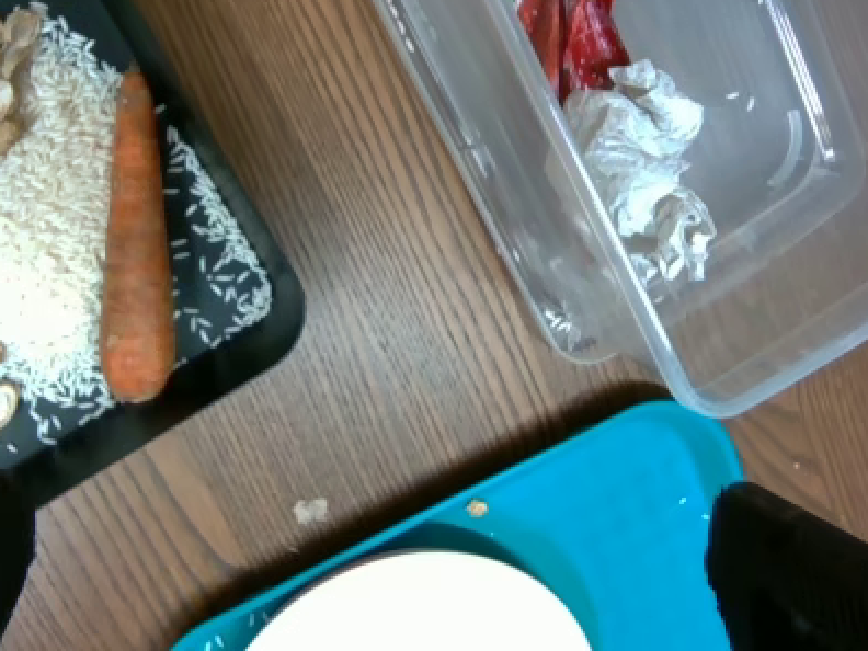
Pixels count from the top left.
> The carrot at 139,307, length end to end?
It's 0.124 meters long.
> Tell me if the carrot at 139,307 would slide into a 0.01 meters opening without touching the sides. (Y/N)
N
> Estimate the camera's range to the carrot at 139,307.
That's 0.265 meters.
